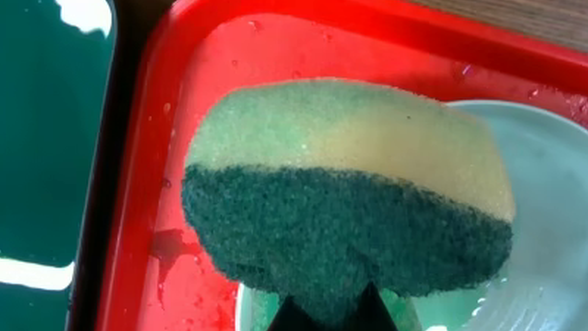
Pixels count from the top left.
Grasp planning: width of the sponge located at (346, 191)? Tell me briefly.
3.8 cm wide.
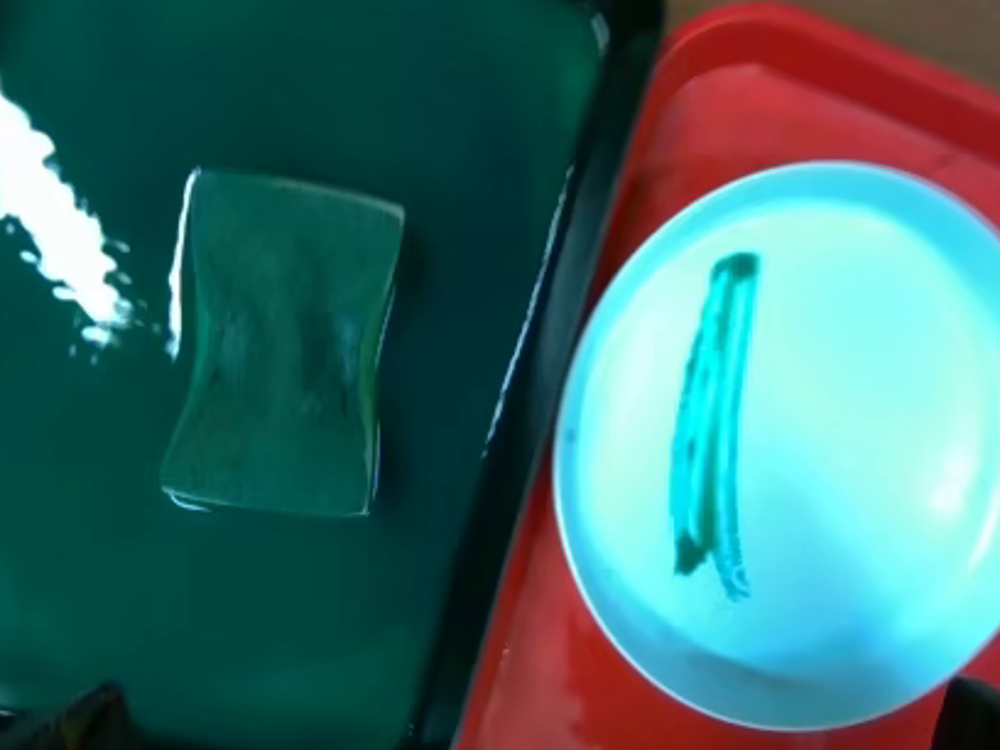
Grasp planning: width of the green sponge located at (295, 243)? Tell me briefly.
4.9 cm wide.
